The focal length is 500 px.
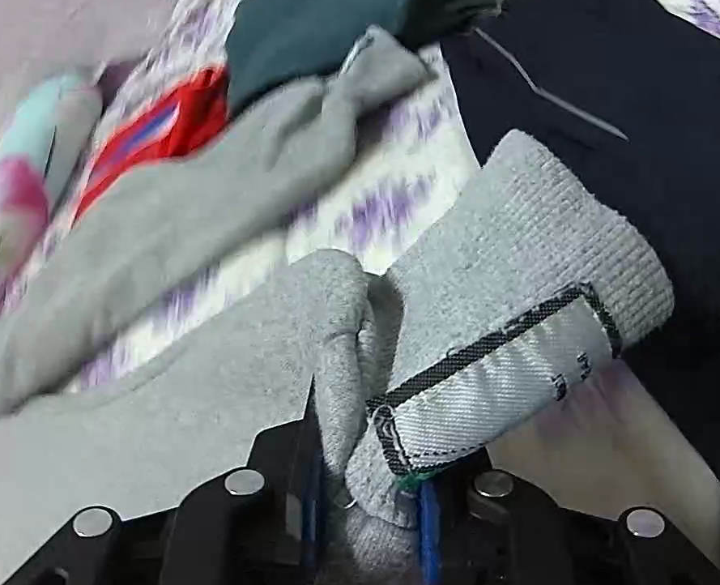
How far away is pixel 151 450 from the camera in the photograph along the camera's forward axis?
19.1 centimetres

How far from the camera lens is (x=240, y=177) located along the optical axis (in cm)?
35.0

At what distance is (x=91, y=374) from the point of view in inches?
13.29

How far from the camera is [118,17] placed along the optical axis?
657 millimetres

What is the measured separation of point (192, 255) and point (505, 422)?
0.300 metres

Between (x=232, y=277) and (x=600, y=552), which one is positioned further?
(x=232, y=277)

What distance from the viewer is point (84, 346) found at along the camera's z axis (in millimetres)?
351

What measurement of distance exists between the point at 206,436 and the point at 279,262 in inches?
5.65

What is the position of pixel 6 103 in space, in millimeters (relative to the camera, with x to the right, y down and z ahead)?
(-684, -349, 725)

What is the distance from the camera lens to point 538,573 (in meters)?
0.058

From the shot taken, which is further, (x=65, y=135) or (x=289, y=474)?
(x=65, y=135)

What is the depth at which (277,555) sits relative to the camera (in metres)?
0.068

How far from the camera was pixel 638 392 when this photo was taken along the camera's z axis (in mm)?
159

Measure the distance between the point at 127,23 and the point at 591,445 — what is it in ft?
2.794

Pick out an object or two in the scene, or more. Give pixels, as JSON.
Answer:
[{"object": "white sewn label", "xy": [496, 382]}, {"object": "ribbed leg cuff", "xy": [537, 294]}]

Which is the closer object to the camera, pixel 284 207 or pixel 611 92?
pixel 611 92

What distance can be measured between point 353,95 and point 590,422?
26.3cm

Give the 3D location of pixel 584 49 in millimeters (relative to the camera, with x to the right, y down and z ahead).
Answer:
(133, -142, 247)
